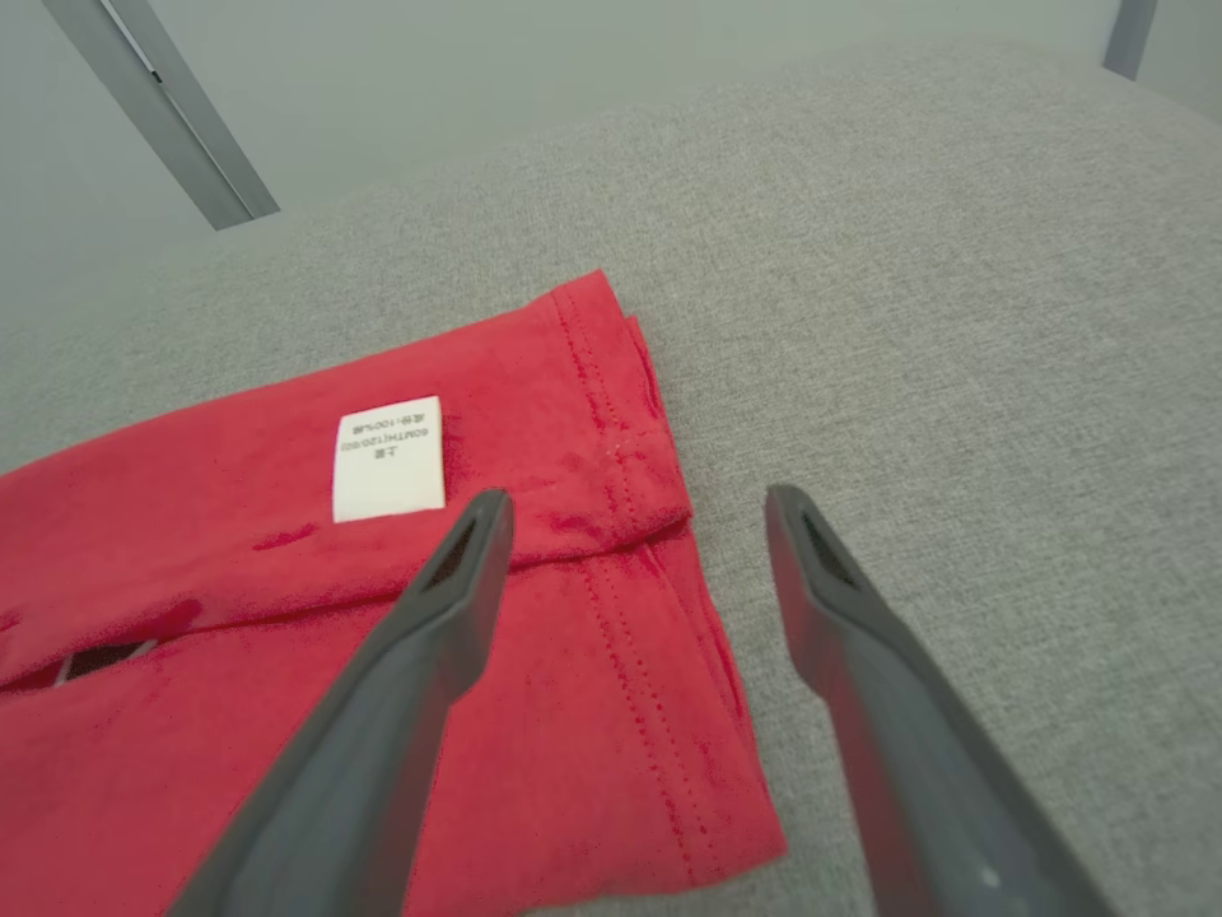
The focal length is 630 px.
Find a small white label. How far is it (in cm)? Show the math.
Location: (387, 459)
Edge pixels: (333, 466), (444, 451)
Size in pixels = √((444 − 333)² + (466 − 451)²) = 112 px
Actual size ≈ 2.7 cm
Distance from the camera = focal length × actual size / size in pixels = 630 × 2.7 / 112 = 15.2 cm
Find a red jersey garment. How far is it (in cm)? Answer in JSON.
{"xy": [55, 575], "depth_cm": 16.0}
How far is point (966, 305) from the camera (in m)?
0.19
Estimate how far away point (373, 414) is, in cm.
16.2
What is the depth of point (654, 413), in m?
0.16
